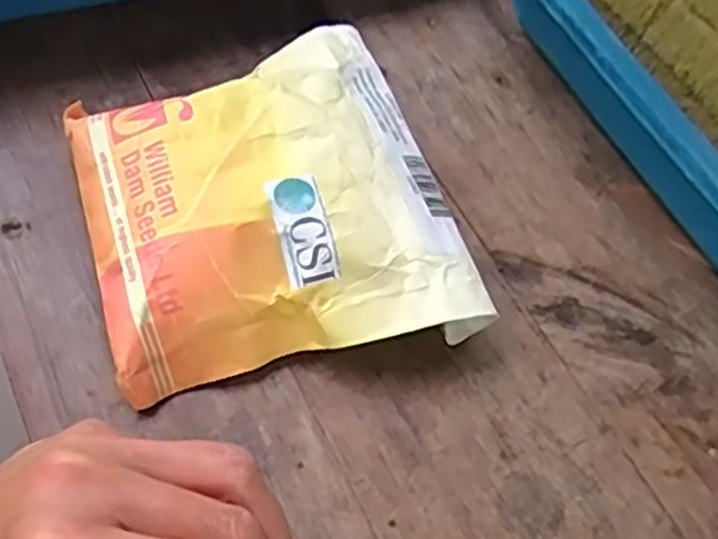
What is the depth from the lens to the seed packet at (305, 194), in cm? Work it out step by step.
Edges: (93, 260), (441, 188)
True span parallel to the image plane ≈ 12.5 cm
Span in the image = sqrt((441 - 93)^2 + (260 - 188)^2) = 355 px
Focal length ≈ 810 px
Depth = focal length * true span / span in the image = 810 * 12.5 / 355 = 28.5 cm
